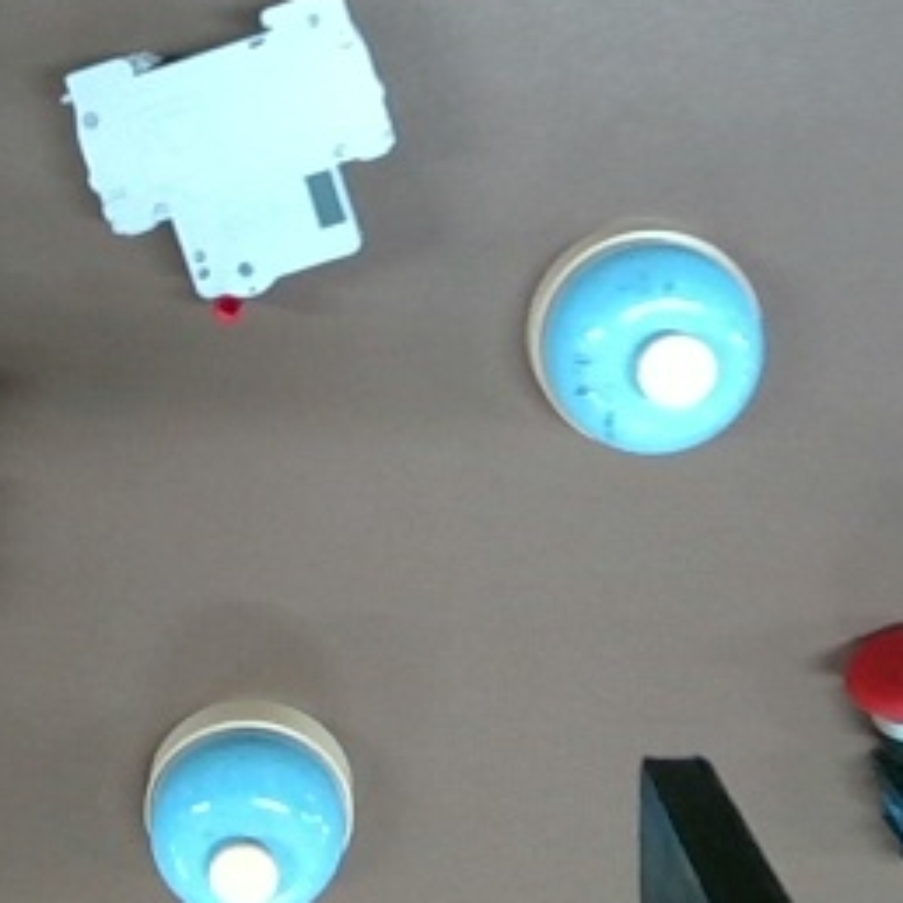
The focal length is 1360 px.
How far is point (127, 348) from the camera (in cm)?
38.9
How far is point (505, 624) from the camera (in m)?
0.408
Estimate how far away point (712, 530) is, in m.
0.401
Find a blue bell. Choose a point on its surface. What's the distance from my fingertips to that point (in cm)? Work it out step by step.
Where the fingertips would meet: at (240, 785), depth ≈ 16.4 cm
Blue bell: at (246, 810), depth ≈ 38.3 cm
Forward = object depth - fingertip depth = 38.3 - 16.4 = 21.9 cm
Right of the fingertips ≈ -1.3 cm
Down from the fingertips ≈ 8.7 cm
Total distance = √(forward² + right² + down²) = √(21.9² + (-1.3)² + 8.7²) = 23.6 cm
